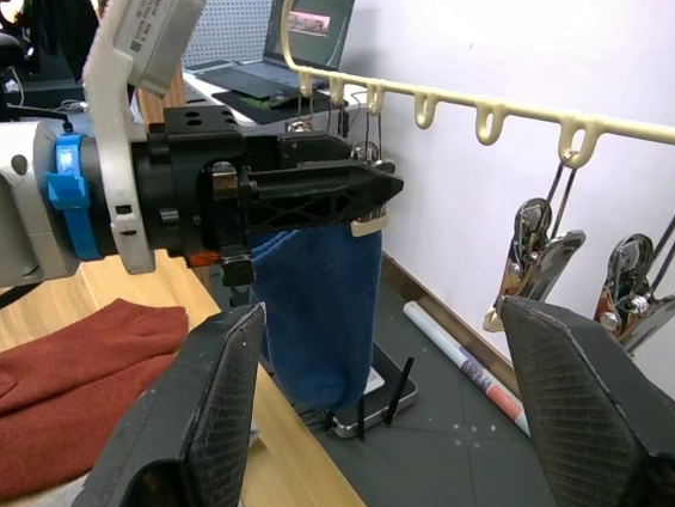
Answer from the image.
dist the surface at column 582, row 340 to the surface at column 305, row 200 in centimetres?
12.9 centimetres
The surface at column 582, row 340 closer than the surface at column 49, row 355? Yes or no?
yes
Guess how far the surface at column 36, row 370 is from the lens. (Unit: centimetres)
37.9 centimetres
What depth does the camera see the surface at column 480, row 350 at in centimetres?
116.6 centimetres
Please tell me the depth of the surface at column 305, row 200 as seen from the camera. (Unit: centimetres)
18.7 centimetres
Need to know the nearer one: the surface at column 149, row 151 or the surface at column 446, row 440.
the surface at column 149, row 151
Find the real distance, not the image one, between the surface at column 36, row 370 and the surface at column 49, row 355. (Unit: centimetres)
1.9 centimetres
